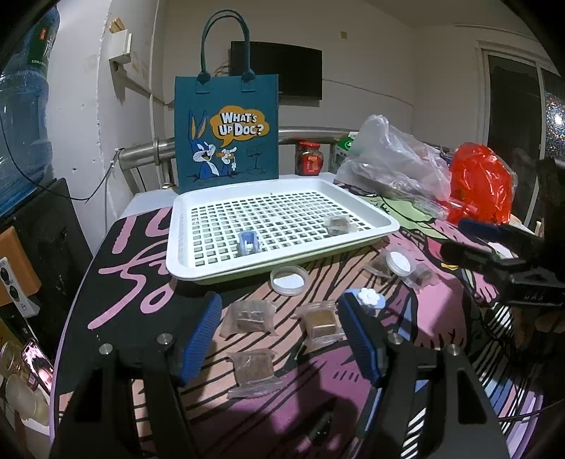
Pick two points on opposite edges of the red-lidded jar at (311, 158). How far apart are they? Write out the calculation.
Physical size ≈ 8.5 cm
Opposite edges: (295, 158), (323, 158)
Size in the image = 323 - 295 = 28 px
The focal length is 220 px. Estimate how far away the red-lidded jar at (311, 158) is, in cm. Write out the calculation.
Distance from the camera = focal length × physical size / size in the image = 220 × 8.5 / 28 = 66.8 cm
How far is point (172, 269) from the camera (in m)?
0.20
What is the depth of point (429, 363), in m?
0.06
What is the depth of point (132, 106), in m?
0.52
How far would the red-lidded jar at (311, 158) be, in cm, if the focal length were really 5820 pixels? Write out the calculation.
Distance from the camera = focal length × physical size / size in the image = 5820 × 8.5 / 28 = 1766.8 cm
